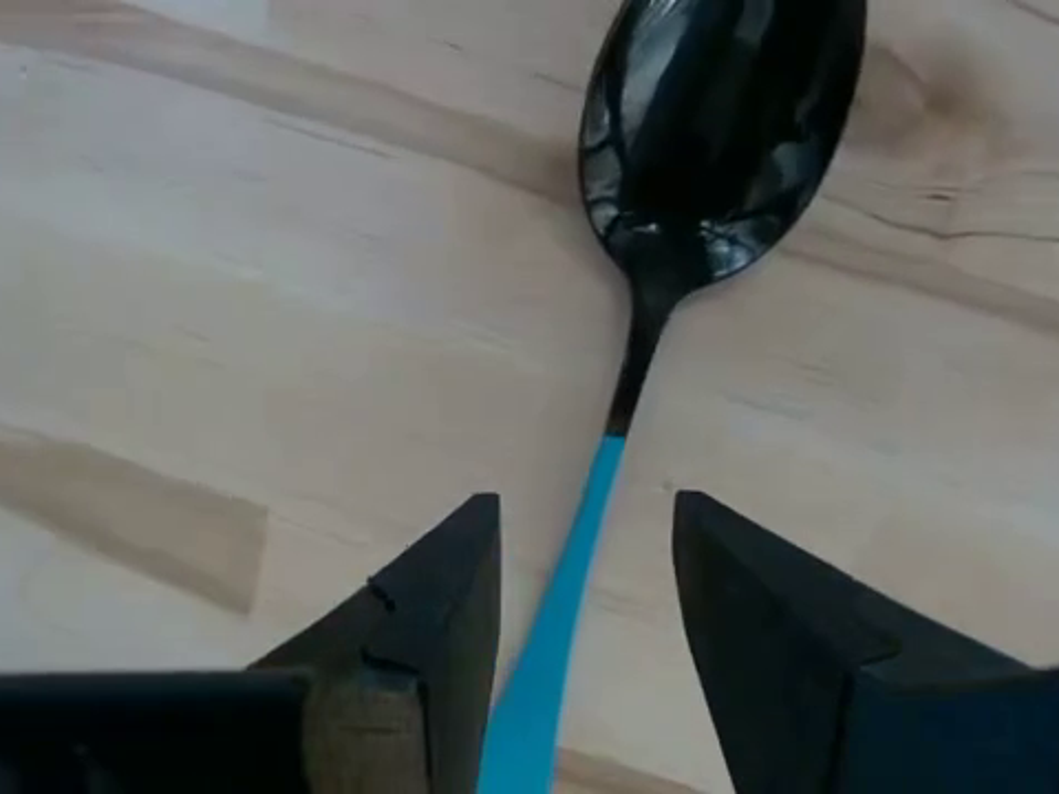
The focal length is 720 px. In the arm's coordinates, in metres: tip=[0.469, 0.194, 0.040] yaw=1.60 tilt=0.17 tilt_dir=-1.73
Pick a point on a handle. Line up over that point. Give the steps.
Handle: at (521, 735)
Going straight down, the gripper lands at: (612, 422)
Offset right in the picture ≈ -0.019 m
Offset up in the picture ≈ -0.082 m
Picture right, in the arm's axes = (cos(yaw), sin(yaw)) = (cos(1.60), sin(1.60)) = (-0.029, 1.000)
Picture up, in the arm's axes = (-sin(yaw), cos(yaw)) = (-1.000, -0.029)
Move = offset right × picture right + offset up × picture up = -0.019 × (-0.029, 1.000) + (-0.082) × (-1.000, -0.029) = (0.083, -0.017) m
Target = tip + move = (0.469, 0.194) + (0.083, -0.017) = (0.552, 0.177) m
Distance to move = √(0.083² + (-0.017)²) = 0.085 m
Lined up before the move (within 0.02 m)? 0.085 ≥ 0.02, so no
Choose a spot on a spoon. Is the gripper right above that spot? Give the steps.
Spoon: at (722, 87)
Going straight down, the gripper lands at: (612, 422)
Offset right in the picture ≈ 0.016 m
Offset up in the picture ≈ 0.063 m
Picture right, in the arm's axes = (cos(yaw), sin(yaw)) = (cos(1.60), sin(1.60)) = (-0.029, 1.000)
Picture up, in the arm's axes = (-sin(yaw), cos(yaw)) = (-1.000, -0.029)
Move = offset right × picture right + offset up × picture up = 0.016 × (-0.029, 1.000) + 0.063 × (-1.000, -0.029) = (-0.063, 0.014) m
Target = tip + move = (0.469, 0.194) + (-0.063, 0.014) = (0.406, 0.208) m
Distance to move = √((-0.063)² + 0.014²) = 0.065 m
Lined up (within 0.02 m)? 0.065 ≥ 0.02, so no
